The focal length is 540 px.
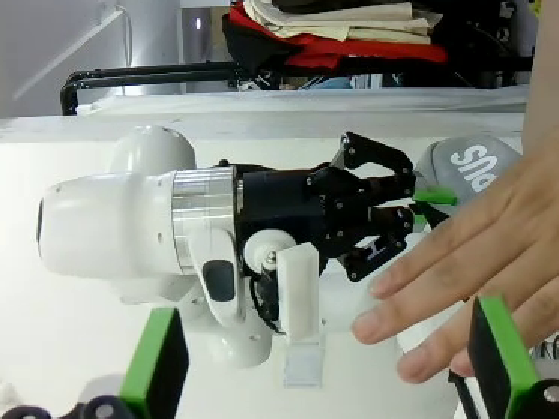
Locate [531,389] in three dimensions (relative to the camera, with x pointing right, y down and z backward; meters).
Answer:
(0.050, 0.037, -0.098)

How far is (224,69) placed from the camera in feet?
6.694

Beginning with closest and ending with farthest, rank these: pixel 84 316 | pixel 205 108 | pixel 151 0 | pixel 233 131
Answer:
1. pixel 233 131
2. pixel 205 108
3. pixel 84 316
4. pixel 151 0

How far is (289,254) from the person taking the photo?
1.129 feet

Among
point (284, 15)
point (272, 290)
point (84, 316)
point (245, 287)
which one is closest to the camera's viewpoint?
point (272, 290)

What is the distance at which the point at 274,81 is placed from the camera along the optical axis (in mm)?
2173

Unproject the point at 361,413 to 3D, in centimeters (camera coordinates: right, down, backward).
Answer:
(40.0, 104.8, -263.9)

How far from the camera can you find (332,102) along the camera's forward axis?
6.822 feet

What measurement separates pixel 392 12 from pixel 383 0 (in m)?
0.052

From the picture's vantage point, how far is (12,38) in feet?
7.530

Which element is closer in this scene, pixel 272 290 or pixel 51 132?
pixel 272 290

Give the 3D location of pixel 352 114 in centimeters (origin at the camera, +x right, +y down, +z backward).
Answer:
(26.5, -34.5, -196.4)

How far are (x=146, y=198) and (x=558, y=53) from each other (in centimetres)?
70.2

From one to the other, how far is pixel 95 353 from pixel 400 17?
2036 mm

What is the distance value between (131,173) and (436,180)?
0.256 metres

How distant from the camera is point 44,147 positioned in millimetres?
1905

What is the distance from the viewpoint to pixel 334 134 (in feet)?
6.054

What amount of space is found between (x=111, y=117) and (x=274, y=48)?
70.7cm

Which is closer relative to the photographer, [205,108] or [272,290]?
[272,290]

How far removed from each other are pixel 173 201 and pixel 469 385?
1.186 m

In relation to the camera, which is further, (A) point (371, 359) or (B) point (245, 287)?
(A) point (371, 359)

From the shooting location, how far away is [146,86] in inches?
102.31

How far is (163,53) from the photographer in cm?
516.1
